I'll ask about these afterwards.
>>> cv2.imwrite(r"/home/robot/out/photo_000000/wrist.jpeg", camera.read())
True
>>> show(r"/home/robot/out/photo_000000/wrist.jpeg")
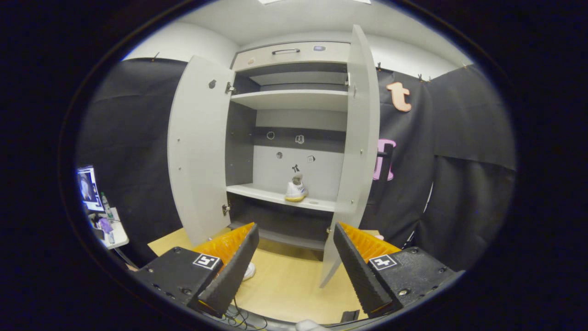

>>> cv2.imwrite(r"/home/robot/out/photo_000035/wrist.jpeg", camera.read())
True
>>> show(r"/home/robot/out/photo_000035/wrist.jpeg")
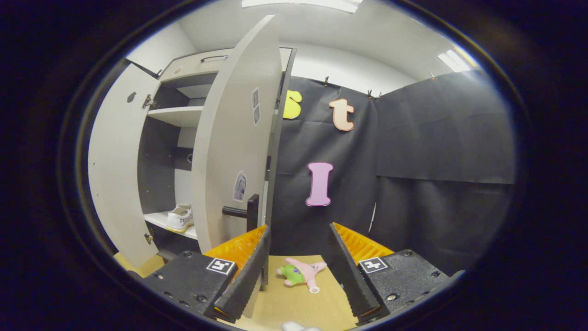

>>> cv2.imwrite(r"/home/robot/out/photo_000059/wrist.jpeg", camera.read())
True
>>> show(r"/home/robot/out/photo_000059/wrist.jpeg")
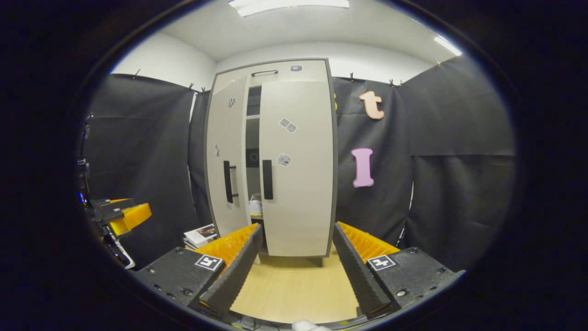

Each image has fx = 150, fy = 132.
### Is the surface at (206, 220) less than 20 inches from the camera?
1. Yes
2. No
2.

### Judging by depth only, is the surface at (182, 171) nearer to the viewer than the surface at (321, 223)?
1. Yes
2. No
2.

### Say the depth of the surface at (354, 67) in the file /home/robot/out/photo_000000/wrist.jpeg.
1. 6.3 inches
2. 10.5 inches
2.

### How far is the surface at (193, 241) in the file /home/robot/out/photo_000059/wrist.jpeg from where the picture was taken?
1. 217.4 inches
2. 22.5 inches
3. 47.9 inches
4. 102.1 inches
2.

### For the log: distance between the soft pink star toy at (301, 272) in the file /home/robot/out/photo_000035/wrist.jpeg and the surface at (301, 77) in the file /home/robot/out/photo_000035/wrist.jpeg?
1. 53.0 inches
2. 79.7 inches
1.

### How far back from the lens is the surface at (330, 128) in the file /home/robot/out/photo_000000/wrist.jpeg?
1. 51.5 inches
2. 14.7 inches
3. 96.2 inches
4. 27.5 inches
4.

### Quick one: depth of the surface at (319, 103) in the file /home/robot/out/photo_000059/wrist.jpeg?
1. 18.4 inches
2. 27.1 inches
1.

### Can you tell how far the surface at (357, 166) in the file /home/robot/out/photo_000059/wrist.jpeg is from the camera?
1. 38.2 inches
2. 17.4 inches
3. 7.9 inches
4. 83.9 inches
1.

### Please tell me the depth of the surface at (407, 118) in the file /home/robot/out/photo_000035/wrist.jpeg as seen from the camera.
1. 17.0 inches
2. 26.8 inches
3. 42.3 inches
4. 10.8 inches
2.

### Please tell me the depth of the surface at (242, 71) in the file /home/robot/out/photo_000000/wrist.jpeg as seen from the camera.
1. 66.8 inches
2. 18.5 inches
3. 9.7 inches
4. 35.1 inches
2.

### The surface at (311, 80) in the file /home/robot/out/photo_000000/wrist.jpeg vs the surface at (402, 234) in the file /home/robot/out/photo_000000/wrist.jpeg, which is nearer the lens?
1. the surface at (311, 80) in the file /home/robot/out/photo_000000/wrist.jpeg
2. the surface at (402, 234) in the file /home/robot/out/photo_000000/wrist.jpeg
1.

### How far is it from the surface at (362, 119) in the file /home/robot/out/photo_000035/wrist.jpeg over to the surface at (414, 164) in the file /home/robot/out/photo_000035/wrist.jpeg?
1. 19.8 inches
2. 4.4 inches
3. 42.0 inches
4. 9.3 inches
1.

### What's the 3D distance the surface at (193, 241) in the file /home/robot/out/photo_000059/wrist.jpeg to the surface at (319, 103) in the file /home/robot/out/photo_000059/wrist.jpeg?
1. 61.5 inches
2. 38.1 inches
2.

